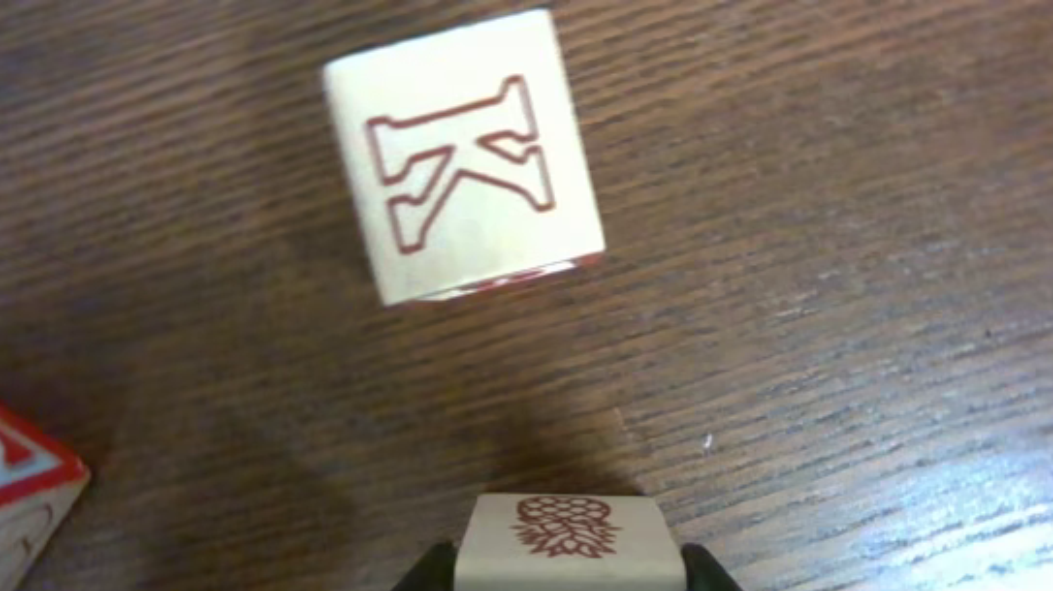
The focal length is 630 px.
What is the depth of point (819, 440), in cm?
11.3
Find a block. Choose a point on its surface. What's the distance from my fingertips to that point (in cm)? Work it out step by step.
Where the fingertips would meet: pixel (563, 578), depth ≈ 9.5 cm
Block: pixel (450, 107), depth ≈ 7.7 cm
Forward = object depth - fingertip depth = 7.7 - 9.5 = -1.8 cm
Right of the fingertips ≈ -1.4 cm
Down from the fingertips ≈ -6.4 cm
Straight-line distance = sqrt(forward^2 + right^2 + down^2) = sqrt((-1.8)^2 + (-1.4)^2 + (-6.4)^2) = 6.8 cm
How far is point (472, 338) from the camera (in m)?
0.11
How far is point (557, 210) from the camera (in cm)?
7.8
